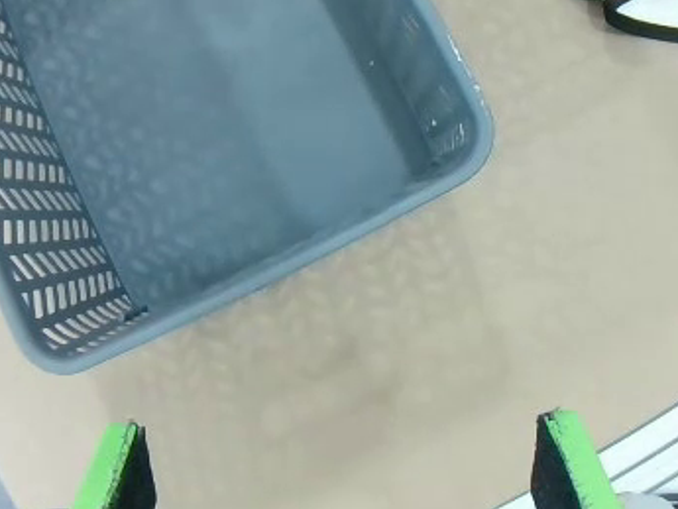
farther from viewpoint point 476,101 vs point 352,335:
Point 352,335.
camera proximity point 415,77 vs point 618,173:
Point 415,77.
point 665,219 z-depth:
0.40 metres.
